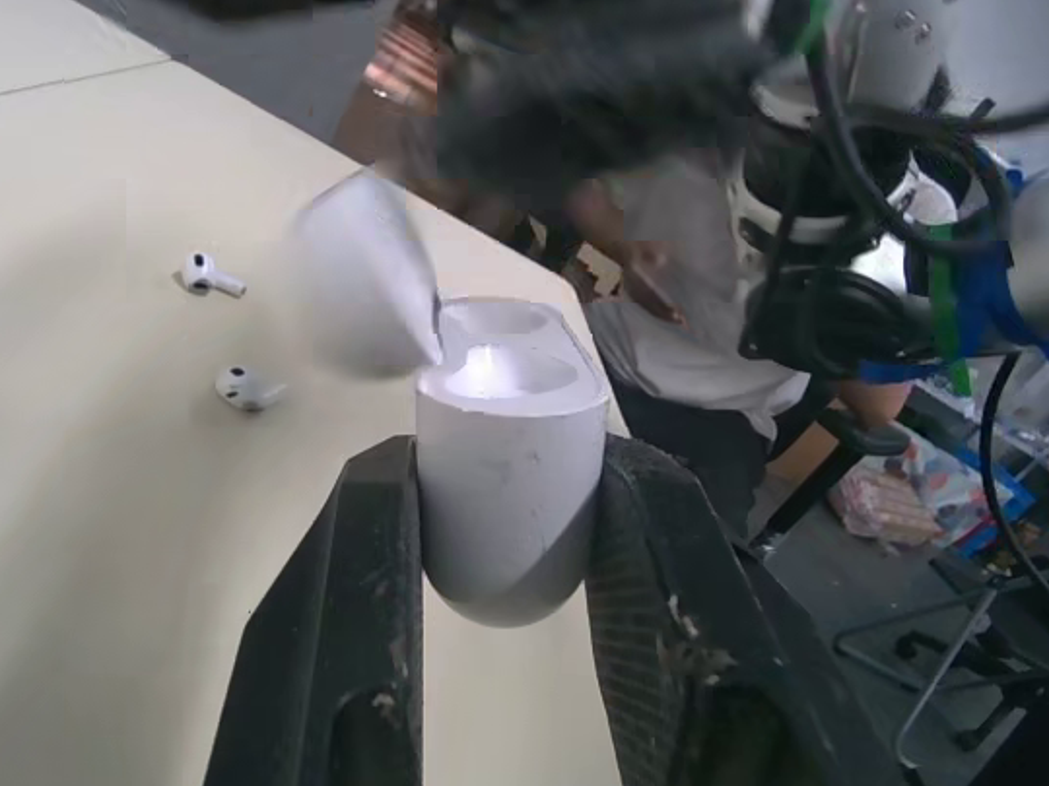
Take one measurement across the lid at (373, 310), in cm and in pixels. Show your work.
Actual size: about 2.2 cm
Opposite edges: (326, 190), (400, 378)
Size in pixels = sqrt((400 - 326)^2 + (378 - 190)^2) = 202 px
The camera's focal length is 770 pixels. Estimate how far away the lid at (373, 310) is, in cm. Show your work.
Depth = focal length * actual size / size in pixels = 770 * 2.2 / 202 = 8.4 cm
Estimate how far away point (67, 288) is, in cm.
28.7
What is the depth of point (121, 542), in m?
0.208
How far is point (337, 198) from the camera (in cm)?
8.2
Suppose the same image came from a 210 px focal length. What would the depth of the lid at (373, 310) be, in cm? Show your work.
Depth = focal length * actual size / size in pixels = 210 * 2.2 / 202 = 2.3 cm
